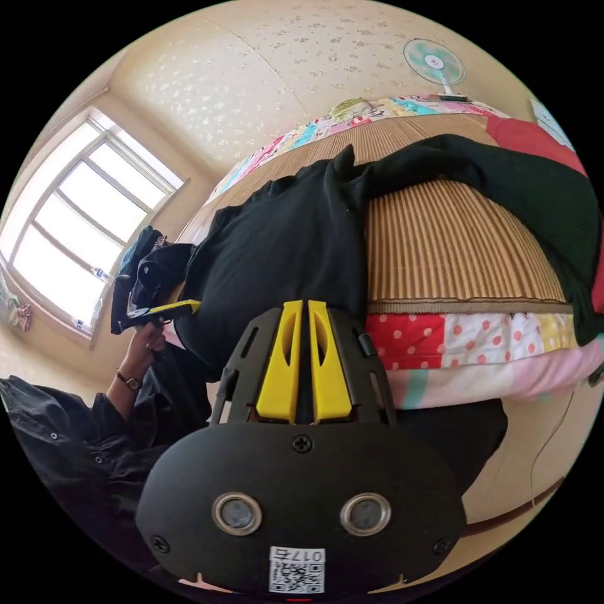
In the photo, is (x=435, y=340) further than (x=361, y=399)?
Yes

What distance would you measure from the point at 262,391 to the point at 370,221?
271mm

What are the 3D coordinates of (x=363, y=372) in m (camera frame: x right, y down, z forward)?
(0.028, 0.028, 0.072)

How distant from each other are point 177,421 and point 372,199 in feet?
2.258

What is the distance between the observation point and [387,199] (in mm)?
241

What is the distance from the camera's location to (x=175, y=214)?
150.2cm

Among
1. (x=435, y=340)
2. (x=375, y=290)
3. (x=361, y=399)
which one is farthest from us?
(x=375, y=290)

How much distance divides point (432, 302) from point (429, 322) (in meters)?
0.021

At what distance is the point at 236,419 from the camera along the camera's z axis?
0.055 metres

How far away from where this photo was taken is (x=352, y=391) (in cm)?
6.5

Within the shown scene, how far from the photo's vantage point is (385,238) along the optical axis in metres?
0.212

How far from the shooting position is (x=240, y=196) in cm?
69.8

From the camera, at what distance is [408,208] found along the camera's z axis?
0.696 ft

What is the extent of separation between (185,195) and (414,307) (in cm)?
242.7

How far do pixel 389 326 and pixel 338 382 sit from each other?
0.128 m

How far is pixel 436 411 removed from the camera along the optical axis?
128mm

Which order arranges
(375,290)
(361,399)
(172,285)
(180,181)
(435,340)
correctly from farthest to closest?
(180,181)
(172,285)
(375,290)
(435,340)
(361,399)

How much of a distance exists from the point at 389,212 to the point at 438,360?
22.0cm

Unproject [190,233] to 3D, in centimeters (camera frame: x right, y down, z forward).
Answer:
(-74.0, -50.5, 97.5)

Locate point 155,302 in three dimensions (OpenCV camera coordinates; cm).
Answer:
(-56.5, -2.2, 54.1)

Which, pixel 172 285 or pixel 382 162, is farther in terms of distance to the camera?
pixel 172 285

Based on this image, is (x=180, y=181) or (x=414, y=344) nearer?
(x=414, y=344)

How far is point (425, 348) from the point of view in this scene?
148 mm
